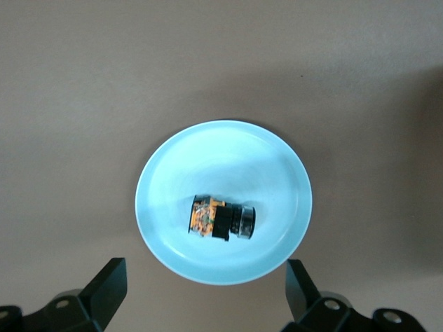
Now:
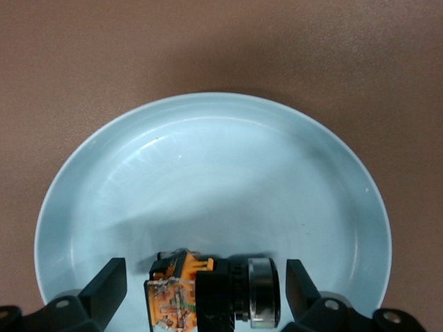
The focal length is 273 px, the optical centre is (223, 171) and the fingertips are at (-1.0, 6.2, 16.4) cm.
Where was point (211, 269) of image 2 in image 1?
[223, 205]
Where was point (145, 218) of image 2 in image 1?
[191, 176]
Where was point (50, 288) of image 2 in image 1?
[139, 206]
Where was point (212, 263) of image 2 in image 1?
[224, 203]
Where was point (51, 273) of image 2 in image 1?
[141, 198]
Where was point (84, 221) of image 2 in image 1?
[162, 174]
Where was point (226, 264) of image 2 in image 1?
[231, 205]
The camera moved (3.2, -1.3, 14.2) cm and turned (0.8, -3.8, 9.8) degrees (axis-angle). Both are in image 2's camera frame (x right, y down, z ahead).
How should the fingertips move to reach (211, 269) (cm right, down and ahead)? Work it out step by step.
Match in image 1: (223, 205)
Lens distortion: small
Without the rotation = (223, 205) rotated by (-0.8, 3.8, -9.8) degrees = (247, 207)
Parallax in y = 207 - 269 = -62 px
Pixels from centre = 207 - 171 = 36 px
Depth = (focal length * move down - pixels from centre * move ahead) / parallax = (273 * (-1.3) - 36 * 14.2) / (-62) = (-354.9 - 511.2) / (-62) = -866.1 / (-62) = 14.0 cm
Right of the camera = (x - centre x) * depth / focal length = (211 - 223) * 14.0 / 273 = -0.6 cm
Down from the camera = (y - centre y) * depth / focal length = (269 - 171) * 14.0 / 273 = 5.0 cm
Offset = (right, down, depth) - fingertips = (-0.6, 5.0, 14.0) - (-1.0, 6.2, 16.4) = (0.4, -1.2, -2.4) cm
Between the fingers? maybe
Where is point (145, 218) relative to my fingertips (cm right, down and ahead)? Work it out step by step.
Match in image 1: (191, 176)
Lens distortion: small
Without the rotation = (191, 176) rotated by (-0.8, 3.8, -9.8) degrees = (211, 184)
Parallax in x = 211 - 145 = 66 px
Pixels from centre = 211 - 223 = -12 px
Depth = (focal length * move right - pixels from centre * move ahead) / parallax = (273 * 3.2 - (-12) * 14.2) / 66 = (873.6 - (-170.4)) / 66 = 1044 / 66 = 15.8 cm
Right of the camera = (x - centre x) * depth / focal length = (145 - 223) * 15.8 / 273 = -4.5 cm
Down from the camera = (y - centre y) * depth / focal length = (218 - 171) * 15.8 / 273 = 2.7 cm
Offset = (right, down, depth) - fingertips = (-4.5, 2.7, 15.8) - (-1.0, 6.2, 16.4) = (-3.5, -3.5, -0.6) cm
Between the fingers? no
